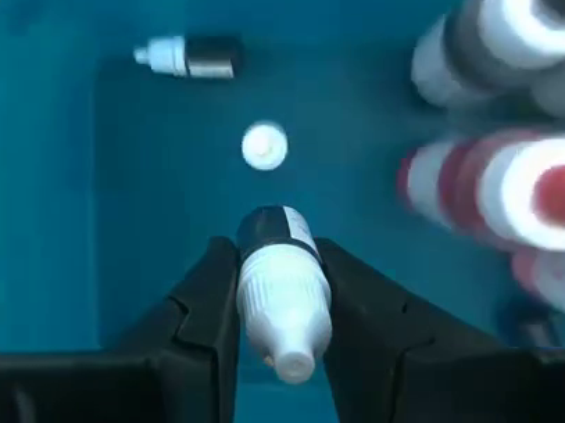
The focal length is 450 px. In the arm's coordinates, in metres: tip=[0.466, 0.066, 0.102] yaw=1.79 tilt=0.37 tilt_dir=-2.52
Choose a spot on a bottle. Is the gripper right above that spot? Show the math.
Bottle: pixel (282, 283)
Where the gripper would land: (273, 253)
Offset right in the image ≈ 0.003 m
Offset up in the image ≈ -0.001 m
Image right, in the arm's axes = (cos(yaw), sin(yaw)) = (cos(1.79), sin(1.79)) = (-0.217, 0.976)
Image up, in the arm's axes = (-sin(yaw), cos(yaw)) = (-0.976, -0.217)
Move = offset right × image right + offset up × image up = 0.003 × (-0.217, 0.976) + (-0.001) × (-0.976, -0.217) = (0.000, 0.003) m
New position = tip + move = (0.466, 0.066) + (0.000, 0.003) = (0.466, 0.069) m
Length of the move = √(0.000² + 0.003²) = 0.003 m
Lined up (within 0.02 m)? 0.003 < 0.02, so yes
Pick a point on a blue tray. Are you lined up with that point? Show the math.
Blue tray: pixel (122, 180)
Where the gripper would land: (273, 253)
Offset right in the image ≈ -0.081 m
Offset up in the image ≈ 0.014 m
Image right, in the arm's axes = (cos(yaw), sin(yaw)) = (cos(1.79), sin(1.79)) = (-0.217, 0.976)
Image up, in the arm's axes = (-sin(yaw), cos(yaw)) = (-0.976, -0.217)
Move = offset right × image right + offset up × image up = -0.081 × (-0.217, 0.976) + 0.014 × (-0.976, -0.217) = (0.004, -0.082) m
New position = tip + move = (0.466, 0.066) + (0.004, -0.082) = (0.470, -0.016) m
Length of the move = √(0.004² + (-0.082)²) = 0.082 m
Lined up (within 0.02 m)? 0.082 ≥ 0.02, so no
